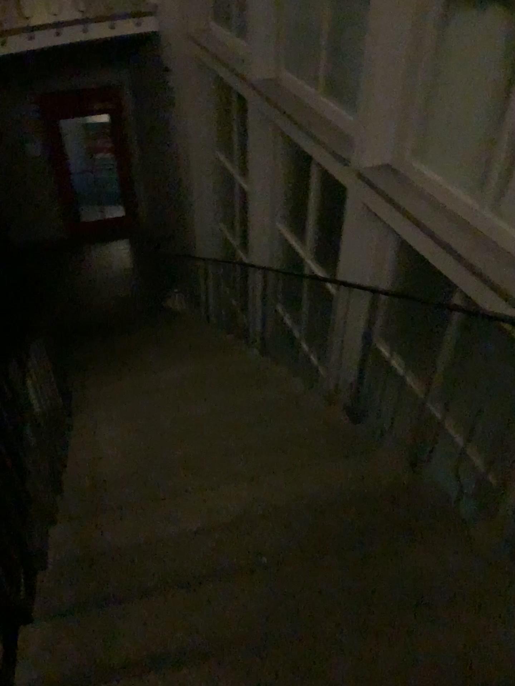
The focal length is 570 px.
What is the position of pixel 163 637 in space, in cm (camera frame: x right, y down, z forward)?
(-28, 91, 171)

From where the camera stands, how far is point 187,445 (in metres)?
3.16

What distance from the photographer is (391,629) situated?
160 cm

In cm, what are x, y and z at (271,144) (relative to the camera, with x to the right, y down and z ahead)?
(12, -154, 457)

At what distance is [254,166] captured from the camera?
4836 mm

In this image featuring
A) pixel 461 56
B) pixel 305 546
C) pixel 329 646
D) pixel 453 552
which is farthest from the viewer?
pixel 461 56

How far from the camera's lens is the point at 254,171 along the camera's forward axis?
16.0 ft

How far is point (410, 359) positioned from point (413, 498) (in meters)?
1.38

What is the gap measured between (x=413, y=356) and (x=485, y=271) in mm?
1299

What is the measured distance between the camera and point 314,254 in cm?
434

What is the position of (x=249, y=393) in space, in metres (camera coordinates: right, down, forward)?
(-0.05, 0.41, 3.97)

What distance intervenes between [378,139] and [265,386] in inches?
74.6

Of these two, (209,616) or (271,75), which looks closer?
(209,616)

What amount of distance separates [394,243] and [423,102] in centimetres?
86

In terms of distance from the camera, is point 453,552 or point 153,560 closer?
point 453,552

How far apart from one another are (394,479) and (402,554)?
62 cm

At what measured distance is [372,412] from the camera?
3074mm

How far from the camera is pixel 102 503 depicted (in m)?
2.55

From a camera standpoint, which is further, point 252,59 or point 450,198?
point 252,59

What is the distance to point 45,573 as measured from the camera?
2.06m

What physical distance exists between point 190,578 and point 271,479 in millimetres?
734

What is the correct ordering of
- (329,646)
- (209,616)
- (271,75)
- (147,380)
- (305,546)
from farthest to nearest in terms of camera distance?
(147,380) → (271,75) → (305,546) → (209,616) → (329,646)

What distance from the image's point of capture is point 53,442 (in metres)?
2.42
